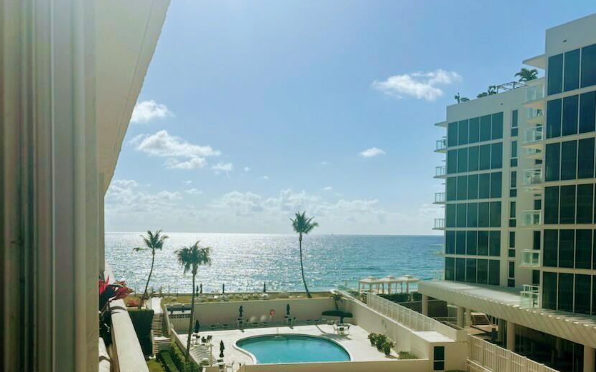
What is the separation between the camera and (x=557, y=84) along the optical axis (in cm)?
2348

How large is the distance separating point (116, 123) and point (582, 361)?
73.9ft

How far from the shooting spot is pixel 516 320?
23318 millimetres

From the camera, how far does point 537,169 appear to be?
87.5 feet

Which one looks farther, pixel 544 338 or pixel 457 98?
pixel 457 98

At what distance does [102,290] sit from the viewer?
17.3 ft

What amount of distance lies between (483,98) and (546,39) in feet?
31.0

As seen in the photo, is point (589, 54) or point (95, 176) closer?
point (95, 176)

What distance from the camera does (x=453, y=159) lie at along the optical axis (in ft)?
116

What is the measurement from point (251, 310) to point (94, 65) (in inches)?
1399

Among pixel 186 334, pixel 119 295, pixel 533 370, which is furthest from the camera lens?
pixel 186 334

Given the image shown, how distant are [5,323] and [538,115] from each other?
3057 centimetres

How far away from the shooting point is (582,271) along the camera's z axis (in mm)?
21994

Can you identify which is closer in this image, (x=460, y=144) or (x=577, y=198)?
(x=577, y=198)

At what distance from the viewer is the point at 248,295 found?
3836cm

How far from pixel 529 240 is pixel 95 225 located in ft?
109

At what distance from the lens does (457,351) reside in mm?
21500

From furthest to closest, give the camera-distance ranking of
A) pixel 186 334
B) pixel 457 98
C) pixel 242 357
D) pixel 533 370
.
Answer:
pixel 457 98
pixel 186 334
pixel 242 357
pixel 533 370

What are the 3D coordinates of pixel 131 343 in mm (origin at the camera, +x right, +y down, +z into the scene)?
(-1586, 1502, 4661)

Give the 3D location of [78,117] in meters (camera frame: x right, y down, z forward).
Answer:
(-0.59, -0.18, 1.31)

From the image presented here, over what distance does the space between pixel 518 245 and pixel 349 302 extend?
13.0 m

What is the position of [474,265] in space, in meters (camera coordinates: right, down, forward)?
(12.22, 5.48, 33.28)

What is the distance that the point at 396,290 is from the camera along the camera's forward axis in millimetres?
44052
